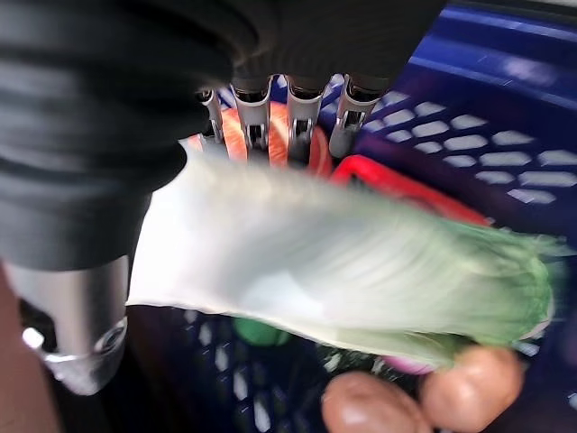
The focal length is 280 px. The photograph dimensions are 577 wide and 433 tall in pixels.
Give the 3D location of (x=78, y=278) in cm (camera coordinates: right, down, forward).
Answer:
(-3.8, 0.9, 5.6)

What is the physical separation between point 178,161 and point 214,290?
0.09 metres

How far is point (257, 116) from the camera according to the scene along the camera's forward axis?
0.440 ft

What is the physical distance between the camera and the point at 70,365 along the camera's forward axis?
2.65 inches

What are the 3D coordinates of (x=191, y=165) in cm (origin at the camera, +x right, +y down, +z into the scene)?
(-3.7, -2.9, 12.8)

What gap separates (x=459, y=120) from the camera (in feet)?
0.81

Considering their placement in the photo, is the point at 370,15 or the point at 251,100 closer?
the point at 370,15

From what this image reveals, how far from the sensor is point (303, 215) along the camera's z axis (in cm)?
12.9

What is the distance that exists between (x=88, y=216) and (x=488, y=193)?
320 millimetres

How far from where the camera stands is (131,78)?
43 millimetres

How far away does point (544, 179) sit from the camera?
0.22 m

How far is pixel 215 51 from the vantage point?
0.172 feet

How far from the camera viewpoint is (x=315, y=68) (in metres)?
0.08

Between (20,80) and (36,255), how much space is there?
2.9 centimetres

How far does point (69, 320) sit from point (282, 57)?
0.08 meters

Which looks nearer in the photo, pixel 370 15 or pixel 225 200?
pixel 370 15

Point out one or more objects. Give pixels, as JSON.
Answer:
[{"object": "potatoes", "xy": [425, 402]}, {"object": "red pepper", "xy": [397, 190]}]
